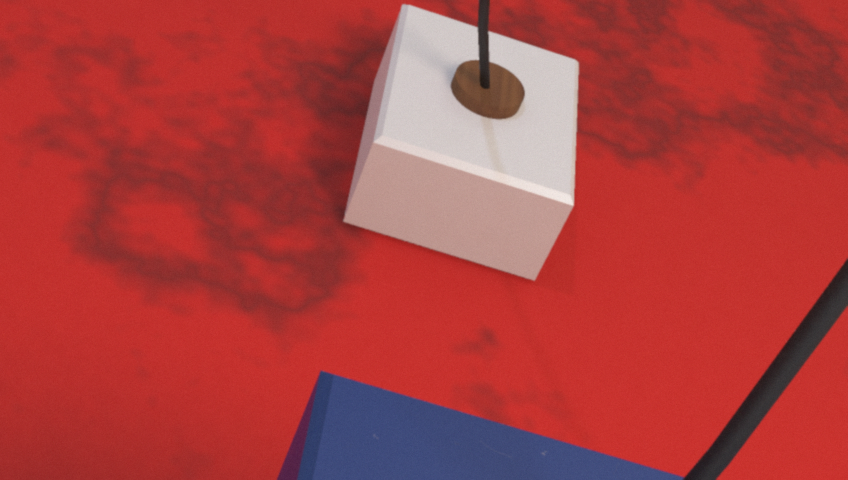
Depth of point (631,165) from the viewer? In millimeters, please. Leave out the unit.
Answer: 531
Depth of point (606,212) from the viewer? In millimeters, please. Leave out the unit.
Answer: 506
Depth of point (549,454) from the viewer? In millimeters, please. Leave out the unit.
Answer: 229
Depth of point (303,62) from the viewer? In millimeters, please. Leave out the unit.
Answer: 514
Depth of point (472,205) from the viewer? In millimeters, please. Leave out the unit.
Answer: 447
